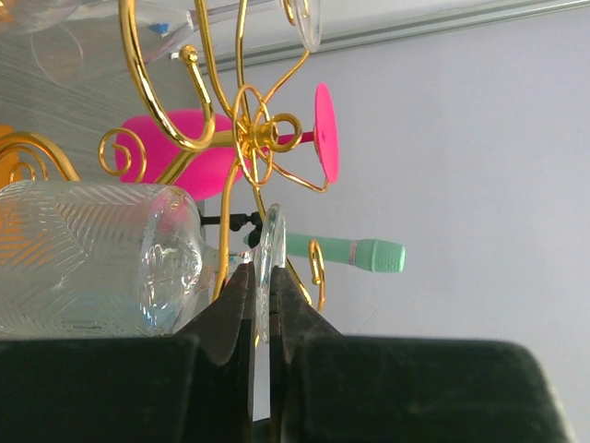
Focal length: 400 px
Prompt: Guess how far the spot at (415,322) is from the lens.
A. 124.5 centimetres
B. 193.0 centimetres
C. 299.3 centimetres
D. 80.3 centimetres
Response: D

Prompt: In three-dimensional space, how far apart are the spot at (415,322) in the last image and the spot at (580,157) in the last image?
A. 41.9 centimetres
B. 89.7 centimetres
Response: A

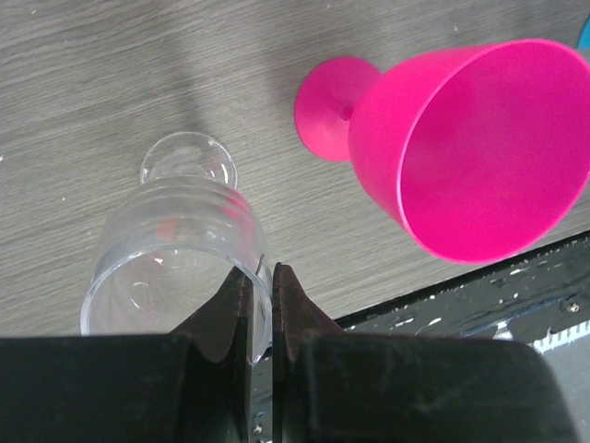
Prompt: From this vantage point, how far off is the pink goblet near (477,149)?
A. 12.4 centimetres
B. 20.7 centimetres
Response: B

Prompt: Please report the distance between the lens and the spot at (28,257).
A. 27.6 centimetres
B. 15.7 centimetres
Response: A

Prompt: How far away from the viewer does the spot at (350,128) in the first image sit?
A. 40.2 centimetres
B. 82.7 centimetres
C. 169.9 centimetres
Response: B

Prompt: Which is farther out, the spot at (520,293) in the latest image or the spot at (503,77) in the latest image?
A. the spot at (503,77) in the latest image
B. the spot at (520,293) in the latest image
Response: B

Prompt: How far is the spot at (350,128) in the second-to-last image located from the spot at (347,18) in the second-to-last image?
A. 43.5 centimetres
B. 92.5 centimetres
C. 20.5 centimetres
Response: C

